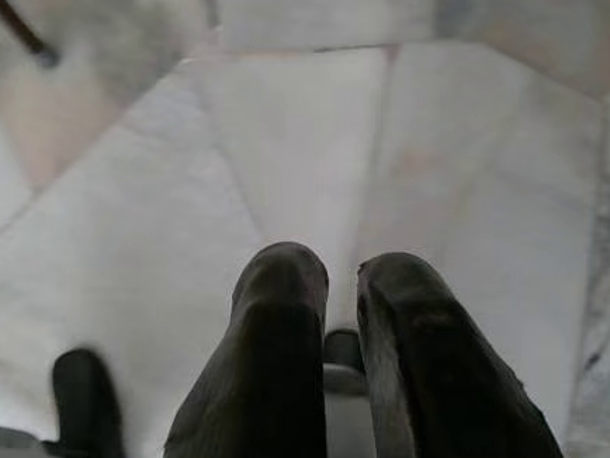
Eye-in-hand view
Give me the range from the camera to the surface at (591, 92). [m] Its depth is about 0.621 m.
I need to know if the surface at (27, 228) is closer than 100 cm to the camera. Yes
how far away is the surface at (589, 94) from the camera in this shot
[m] It's roughly 0.621 m from the lens.
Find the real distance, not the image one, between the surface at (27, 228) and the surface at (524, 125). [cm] Looks like 59.3 cm.
